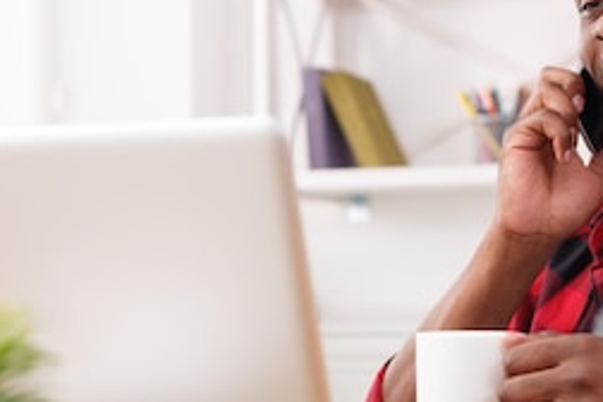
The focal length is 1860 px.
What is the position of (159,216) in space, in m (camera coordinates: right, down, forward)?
(-0.08, 0.01, 1.03)

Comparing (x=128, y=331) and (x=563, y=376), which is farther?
(x=563, y=376)

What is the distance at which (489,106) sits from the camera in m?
3.04

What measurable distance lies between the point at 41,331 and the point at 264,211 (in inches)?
7.2

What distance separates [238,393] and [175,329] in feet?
0.16

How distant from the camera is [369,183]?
3.10 metres

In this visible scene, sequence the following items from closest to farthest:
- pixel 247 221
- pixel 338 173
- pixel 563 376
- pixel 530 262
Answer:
pixel 247 221 < pixel 563 376 < pixel 530 262 < pixel 338 173

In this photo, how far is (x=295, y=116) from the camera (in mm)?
3309

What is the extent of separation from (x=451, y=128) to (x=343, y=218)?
0.87ft

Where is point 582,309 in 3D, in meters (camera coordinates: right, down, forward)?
(0.28, 0.11, 1.87)

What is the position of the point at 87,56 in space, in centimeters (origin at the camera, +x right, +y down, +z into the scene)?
(-40, -27, 344)

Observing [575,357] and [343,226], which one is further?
[343,226]

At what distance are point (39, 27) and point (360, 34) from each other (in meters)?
0.60

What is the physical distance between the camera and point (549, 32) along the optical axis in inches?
125

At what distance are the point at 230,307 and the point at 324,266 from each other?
232 cm

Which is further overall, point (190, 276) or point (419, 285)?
point (419, 285)

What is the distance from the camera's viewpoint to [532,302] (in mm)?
1918

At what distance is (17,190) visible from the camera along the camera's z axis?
1074mm

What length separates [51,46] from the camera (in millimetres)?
3447

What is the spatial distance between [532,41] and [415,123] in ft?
0.84

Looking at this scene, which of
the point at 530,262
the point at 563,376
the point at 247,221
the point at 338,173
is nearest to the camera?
the point at 247,221

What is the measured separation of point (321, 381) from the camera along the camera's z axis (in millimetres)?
1018

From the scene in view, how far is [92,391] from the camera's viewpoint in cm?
109
